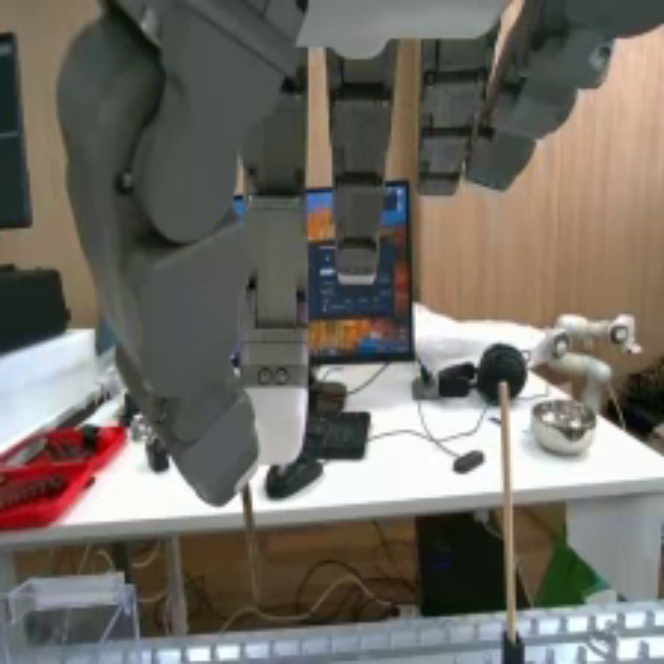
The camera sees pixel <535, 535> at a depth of 1.75 meters.
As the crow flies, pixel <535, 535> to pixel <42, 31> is 3.41 meters.
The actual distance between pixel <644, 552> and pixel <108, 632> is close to 0.79 meters.
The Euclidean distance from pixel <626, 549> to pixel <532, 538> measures 1.18 meters.
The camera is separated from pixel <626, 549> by 0.68 meters.
